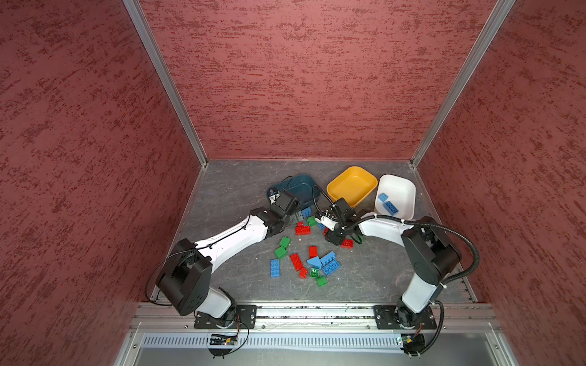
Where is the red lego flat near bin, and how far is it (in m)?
(301, 229), 0.955 m
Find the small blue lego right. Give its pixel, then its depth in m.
(382, 196), 1.062 m
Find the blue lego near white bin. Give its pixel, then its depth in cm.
(388, 205), 102.9 cm
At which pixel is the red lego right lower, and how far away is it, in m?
(348, 244), 0.917 m
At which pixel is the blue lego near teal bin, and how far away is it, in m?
(306, 212), 1.003 m
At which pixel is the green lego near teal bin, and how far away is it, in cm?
(311, 221), 97.4 cm
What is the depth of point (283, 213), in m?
0.659
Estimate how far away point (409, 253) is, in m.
0.514
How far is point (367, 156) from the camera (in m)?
1.253
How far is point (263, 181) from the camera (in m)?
1.150
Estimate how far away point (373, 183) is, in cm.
107.8
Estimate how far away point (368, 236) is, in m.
0.951
